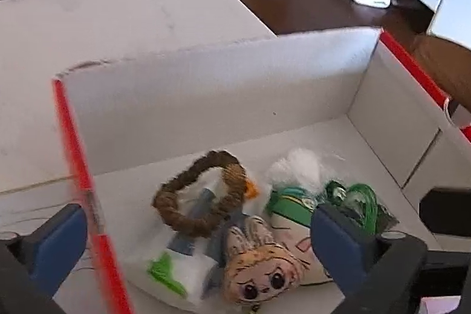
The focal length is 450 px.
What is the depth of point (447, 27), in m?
1.85
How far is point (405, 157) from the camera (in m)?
0.37
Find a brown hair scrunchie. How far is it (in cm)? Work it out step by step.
Pixel: (233, 173)
Endpoints: (167, 224), (243, 167)
Span in the image = √((243 − 167)² + (224 − 167)²) = 95 px
Physical span ≈ 6.3 cm
Depth = focal length × physical span / span in the image = 450 × 6.3 / 95 = 29.8 cm
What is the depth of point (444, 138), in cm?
32.5
